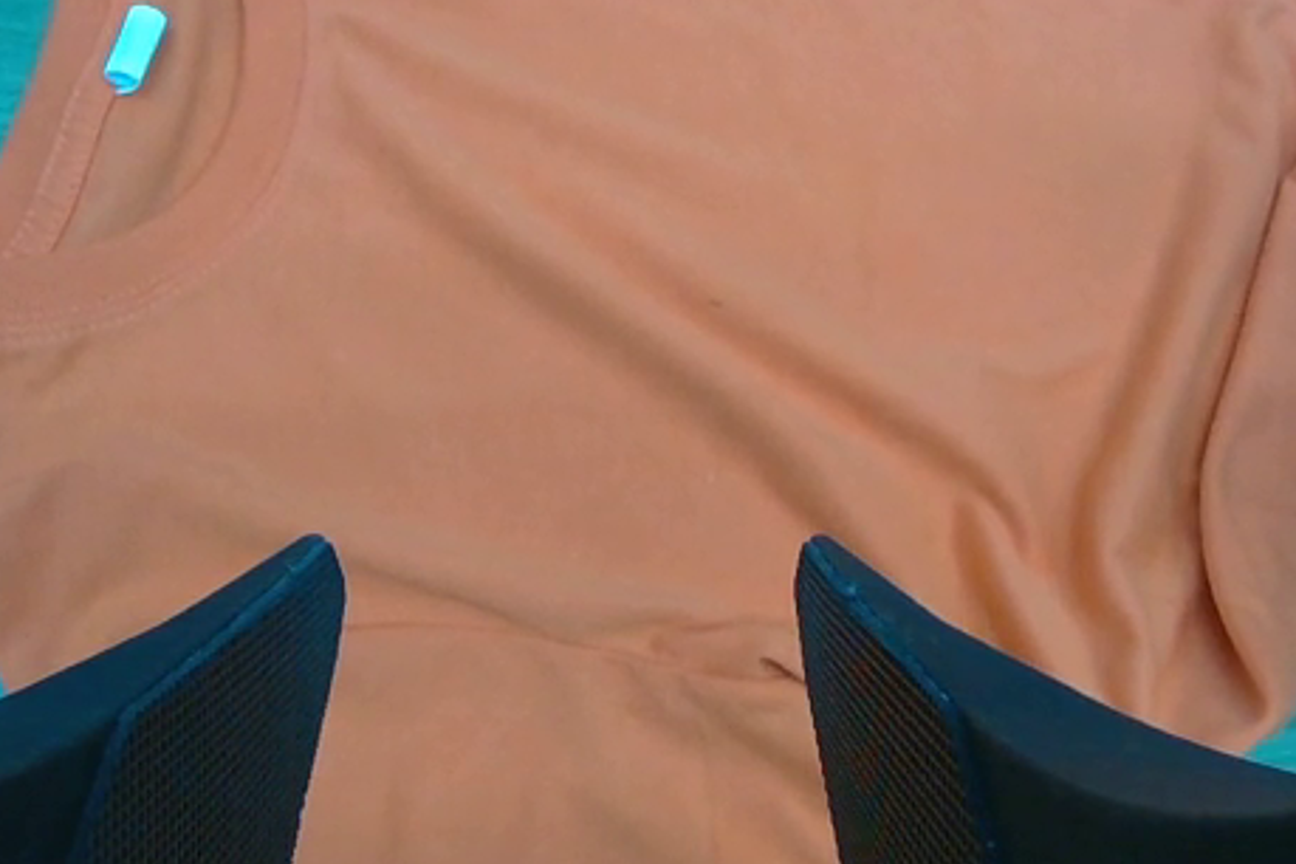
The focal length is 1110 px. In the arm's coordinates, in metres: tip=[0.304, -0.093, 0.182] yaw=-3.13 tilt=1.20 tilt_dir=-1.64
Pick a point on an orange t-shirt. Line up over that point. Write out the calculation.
Orange t-shirt: pixel (673, 156)
Where the gripper would land: (469, 678)
Gap right in the picture: about 0.061 m
Gap up in the picture: about 0.167 m
Picture right, in the arm's axes = (cos(yaw), sin(yaw)) = (cos(-3.13), sin(-3.13)) = (-1.000, -0.012)
Picture up, in the arm's axes = (-sin(yaw), cos(yaw)) = (0.012, -1.000)
Move = gap right * picture right + gap up * picture up = 0.061 * (-1.000, -0.012) + 0.167 * (0.012, -1.000) = (-0.059, -0.168) m
Target = tip + move = (0.304, -0.093) + (-0.059, -0.168) = (0.245, -0.261) m
Length of the move = sqrt((-0.059)^2 + (-0.168)^2) = 0.178 m
Lined up already (within 0.02 m)? 0.178 >= 0.02, so no
